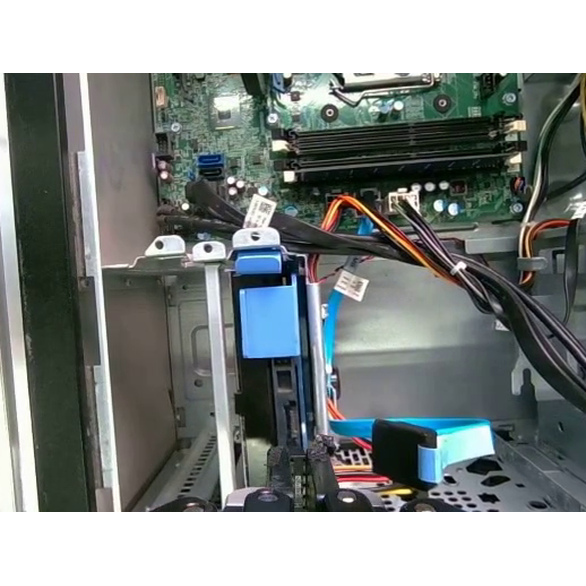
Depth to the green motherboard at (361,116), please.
30.1 cm

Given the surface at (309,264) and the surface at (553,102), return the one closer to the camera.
the surface at (309,264)

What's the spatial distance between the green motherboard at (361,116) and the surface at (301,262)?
16.9 cm

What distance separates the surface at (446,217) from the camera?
30.3 cm

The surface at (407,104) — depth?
30.0 cm

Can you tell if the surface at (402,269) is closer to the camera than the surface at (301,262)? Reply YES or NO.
NO

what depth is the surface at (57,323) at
14.9 cm

